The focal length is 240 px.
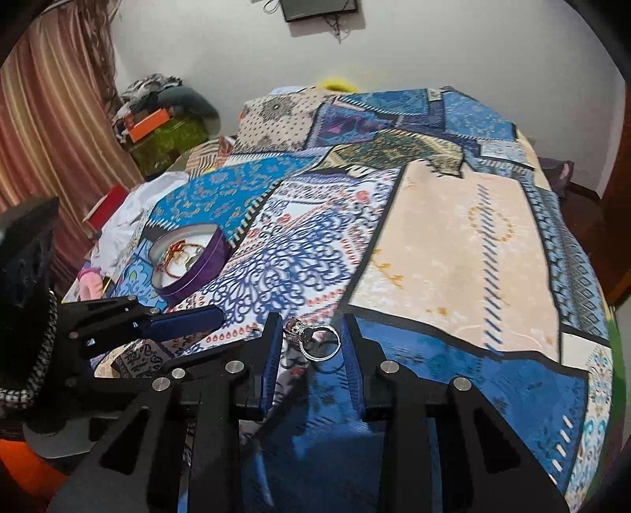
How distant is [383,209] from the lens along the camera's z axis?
0.662 ft

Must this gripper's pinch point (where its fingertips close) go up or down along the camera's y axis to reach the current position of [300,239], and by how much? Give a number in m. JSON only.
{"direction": "up", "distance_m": 0.054}

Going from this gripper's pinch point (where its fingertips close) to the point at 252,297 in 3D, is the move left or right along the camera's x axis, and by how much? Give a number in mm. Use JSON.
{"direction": "left", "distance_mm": 40}

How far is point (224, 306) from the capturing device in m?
0.17

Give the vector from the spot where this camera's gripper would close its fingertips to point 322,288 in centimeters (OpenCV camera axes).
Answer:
(0.9, -1.8, 3.3)

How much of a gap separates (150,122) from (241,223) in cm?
144.3

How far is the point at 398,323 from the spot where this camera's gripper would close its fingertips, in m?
0.05

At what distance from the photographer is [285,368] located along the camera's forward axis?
0.424 ft

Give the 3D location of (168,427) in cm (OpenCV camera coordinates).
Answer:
(-4.0, 4.8, 5.0)

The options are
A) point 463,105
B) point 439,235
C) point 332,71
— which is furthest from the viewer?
point 332,71

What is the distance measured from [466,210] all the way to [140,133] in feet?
5.48

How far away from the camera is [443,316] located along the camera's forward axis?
0.13 metres

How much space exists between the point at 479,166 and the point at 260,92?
146.3 centimetres

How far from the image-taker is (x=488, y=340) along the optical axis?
11.5 cm

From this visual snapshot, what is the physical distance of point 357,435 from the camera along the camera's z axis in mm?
88

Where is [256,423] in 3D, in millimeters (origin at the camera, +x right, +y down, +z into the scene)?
(-26, 81, 101)

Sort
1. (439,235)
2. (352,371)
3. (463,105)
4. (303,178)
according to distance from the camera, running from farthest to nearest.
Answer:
1. (463,105)
2. (303,178)
3. (439,235)
4. (352,371)

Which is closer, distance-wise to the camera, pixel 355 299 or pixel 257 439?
pixel 257 439

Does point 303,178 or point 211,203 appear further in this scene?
point 211,203

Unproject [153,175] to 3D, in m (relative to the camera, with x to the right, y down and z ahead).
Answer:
(-1.137, -0.635, 1.454)

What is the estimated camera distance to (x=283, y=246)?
0.19 m

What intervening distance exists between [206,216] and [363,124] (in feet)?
1.47

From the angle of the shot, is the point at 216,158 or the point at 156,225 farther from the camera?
the point at 216,158

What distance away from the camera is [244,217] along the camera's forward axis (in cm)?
29.3

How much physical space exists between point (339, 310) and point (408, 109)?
652mm

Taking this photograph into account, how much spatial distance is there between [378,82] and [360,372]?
4.793 ft

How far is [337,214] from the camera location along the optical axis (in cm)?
19.9
